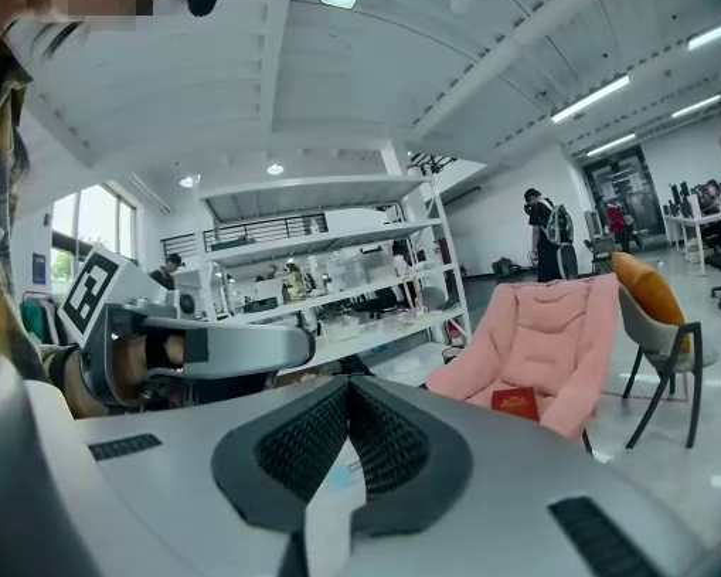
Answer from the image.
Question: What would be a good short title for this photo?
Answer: Gripper view of a busy workshop

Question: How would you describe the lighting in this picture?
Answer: The room is evenly lit by ceiling lights, with daylight coming through a window on the left.

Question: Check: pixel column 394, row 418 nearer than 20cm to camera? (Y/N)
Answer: Y.

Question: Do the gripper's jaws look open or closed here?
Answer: Mostly closed, tips together

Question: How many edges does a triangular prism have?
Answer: Nine edges

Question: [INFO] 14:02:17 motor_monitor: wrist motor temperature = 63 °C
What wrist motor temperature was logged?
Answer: The logged wrist motor temperature was 63 °C.

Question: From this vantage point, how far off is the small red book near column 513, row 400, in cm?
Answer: Depth: 70.1cm.

